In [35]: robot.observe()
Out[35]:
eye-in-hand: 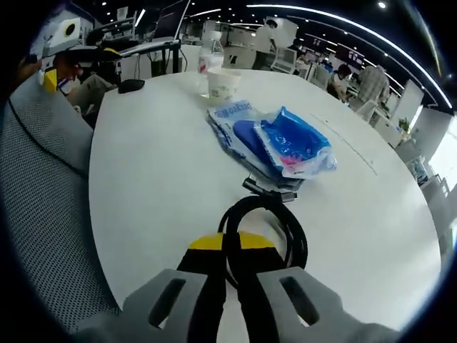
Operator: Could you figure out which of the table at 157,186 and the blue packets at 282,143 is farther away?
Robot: the blue packets
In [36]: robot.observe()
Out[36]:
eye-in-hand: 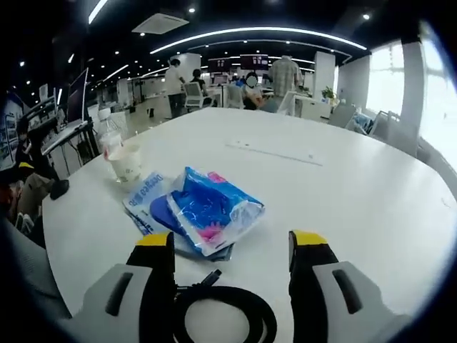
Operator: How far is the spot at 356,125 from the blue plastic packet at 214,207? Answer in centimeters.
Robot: ~272.7cm
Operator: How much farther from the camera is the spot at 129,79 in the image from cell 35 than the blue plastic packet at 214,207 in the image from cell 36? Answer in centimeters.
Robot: 16.5cm
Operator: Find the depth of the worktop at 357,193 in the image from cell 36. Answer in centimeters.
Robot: ~25.6cm
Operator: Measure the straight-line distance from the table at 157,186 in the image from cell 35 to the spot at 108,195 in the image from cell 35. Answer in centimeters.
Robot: ~7.4cm
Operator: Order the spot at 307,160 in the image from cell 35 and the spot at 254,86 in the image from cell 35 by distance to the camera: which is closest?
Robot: the spot at 307,160 in the image from cell 35
